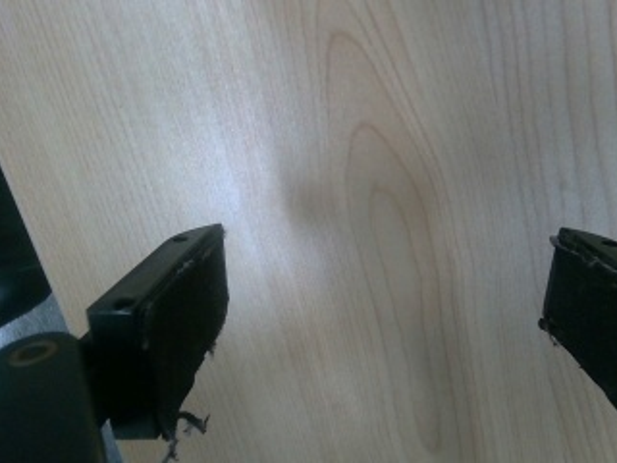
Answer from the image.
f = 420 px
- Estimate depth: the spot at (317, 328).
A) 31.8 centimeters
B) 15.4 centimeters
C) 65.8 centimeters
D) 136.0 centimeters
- B
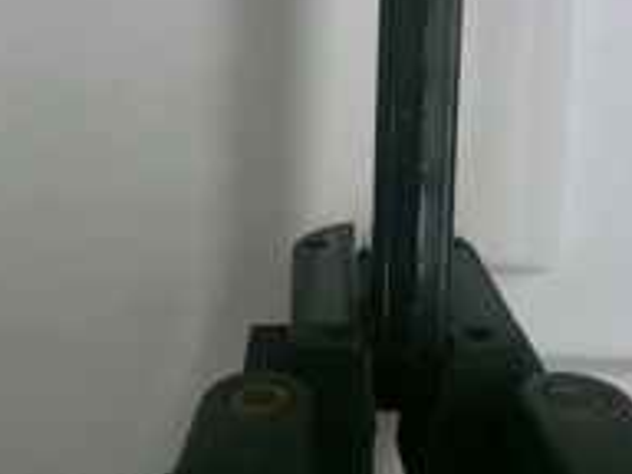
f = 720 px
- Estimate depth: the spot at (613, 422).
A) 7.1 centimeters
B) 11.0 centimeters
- A
